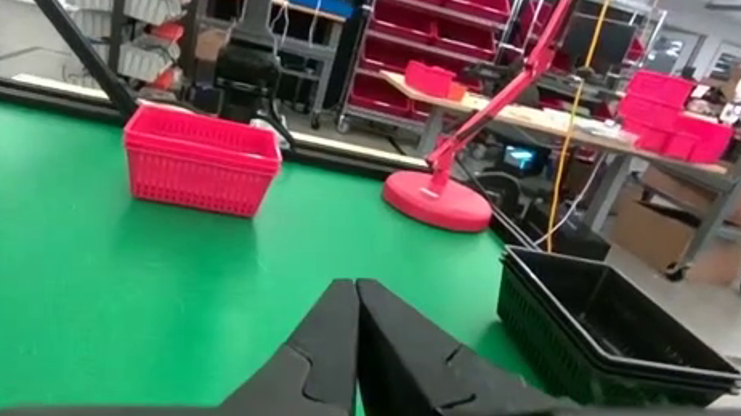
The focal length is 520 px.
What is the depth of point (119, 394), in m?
0.279
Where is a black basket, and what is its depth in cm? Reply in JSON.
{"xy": [637, 365], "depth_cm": 31.4}
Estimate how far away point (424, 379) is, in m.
0.064
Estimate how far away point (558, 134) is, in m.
2.312
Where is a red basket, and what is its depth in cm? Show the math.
Pixel: (206, 159)
Opposite edges: (125, 147), (273, 176)
Size in the image = sqrt((273 - 125)^2 + (176 - 147)^2) = 151 px
Actual size: about 13.9 cm
Depth = focal length * actual size / size in the image = 520 * 13.9 / 151 = 47.9 cm
